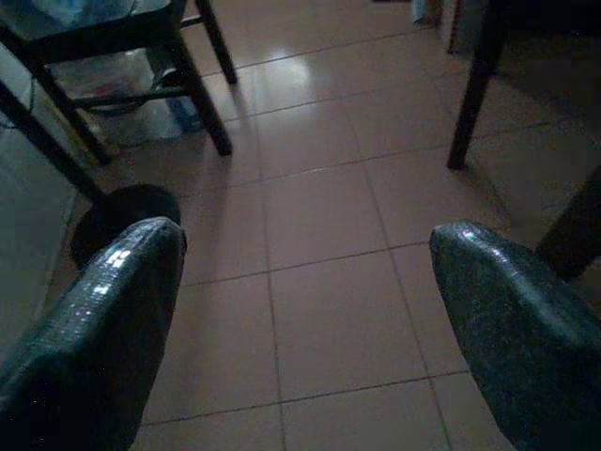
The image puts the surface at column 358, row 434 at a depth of 67 centimetres.
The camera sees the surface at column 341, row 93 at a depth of 113 centimetres.
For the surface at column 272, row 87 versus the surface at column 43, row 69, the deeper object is the surface at column 272, row 87.
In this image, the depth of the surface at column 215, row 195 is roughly 100 centimetres.
